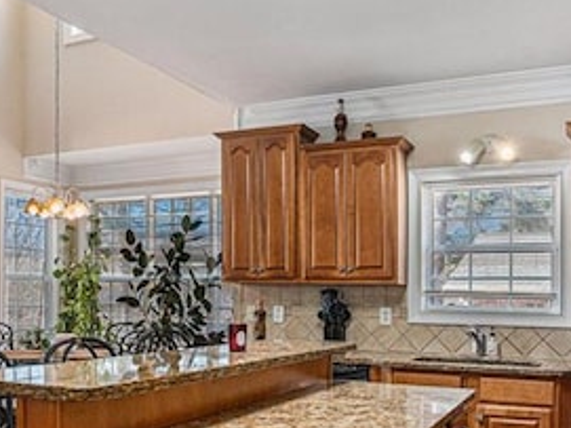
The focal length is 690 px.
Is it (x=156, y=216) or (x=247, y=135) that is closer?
(x=247, y=135)

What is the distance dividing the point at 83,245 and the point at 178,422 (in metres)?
5.68

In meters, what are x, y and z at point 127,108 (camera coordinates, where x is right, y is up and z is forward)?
(-1.50, 0.97, 6.70)

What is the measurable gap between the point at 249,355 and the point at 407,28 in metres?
2.18

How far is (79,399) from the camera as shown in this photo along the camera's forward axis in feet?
5.24

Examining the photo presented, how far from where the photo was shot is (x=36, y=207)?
5.86 m

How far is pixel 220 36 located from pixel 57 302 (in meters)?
4.29

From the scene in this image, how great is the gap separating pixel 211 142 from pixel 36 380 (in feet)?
16.1

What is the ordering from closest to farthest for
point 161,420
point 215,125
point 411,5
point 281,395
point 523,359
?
point 161,420 < point 281,395 < point 411,5 < point 523,359 < point 215,125

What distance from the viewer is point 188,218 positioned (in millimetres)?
6242

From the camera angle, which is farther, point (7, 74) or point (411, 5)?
point (7, 74)

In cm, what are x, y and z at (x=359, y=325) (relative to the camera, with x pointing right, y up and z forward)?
(53, -81, 492)

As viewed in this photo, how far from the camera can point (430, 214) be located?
15.8ft

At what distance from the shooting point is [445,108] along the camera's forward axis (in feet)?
15.8

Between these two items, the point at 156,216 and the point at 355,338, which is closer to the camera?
the point at 355,338

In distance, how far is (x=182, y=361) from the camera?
2252 mm

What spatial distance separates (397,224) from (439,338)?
2.75 feet

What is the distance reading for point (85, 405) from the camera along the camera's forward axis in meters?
1.70

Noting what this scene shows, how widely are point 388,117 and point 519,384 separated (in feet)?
6.86

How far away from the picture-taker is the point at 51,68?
712 centimetres

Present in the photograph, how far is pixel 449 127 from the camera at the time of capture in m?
4.82

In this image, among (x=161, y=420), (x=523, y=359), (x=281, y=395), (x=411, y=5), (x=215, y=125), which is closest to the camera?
(x=161, y=420)

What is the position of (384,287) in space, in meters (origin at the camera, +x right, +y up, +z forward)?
(0.69, -0.53, 4.85)
